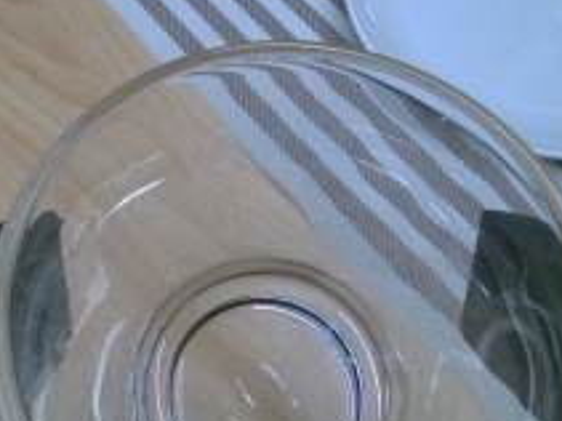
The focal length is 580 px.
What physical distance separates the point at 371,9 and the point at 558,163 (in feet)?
0.41

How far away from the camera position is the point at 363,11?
31.7cm

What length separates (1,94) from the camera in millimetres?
280

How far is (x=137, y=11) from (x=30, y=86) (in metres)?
0.07

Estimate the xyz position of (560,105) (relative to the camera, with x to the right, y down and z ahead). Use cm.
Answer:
(14.6, -5.6, 32.2)

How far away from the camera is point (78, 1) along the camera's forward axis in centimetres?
31.3

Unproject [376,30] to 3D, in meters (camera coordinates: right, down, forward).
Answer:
(0.050, -0.097, 0.316)

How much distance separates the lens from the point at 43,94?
28.3 cm

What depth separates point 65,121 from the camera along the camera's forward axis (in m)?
0.28

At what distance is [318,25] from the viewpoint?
0.33 meters

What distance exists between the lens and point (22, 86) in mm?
284

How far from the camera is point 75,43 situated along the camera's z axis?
0.30 metres

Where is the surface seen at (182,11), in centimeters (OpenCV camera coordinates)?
(-5.6, -11.1, 31.9)

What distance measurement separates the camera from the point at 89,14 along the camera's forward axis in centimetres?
30.9
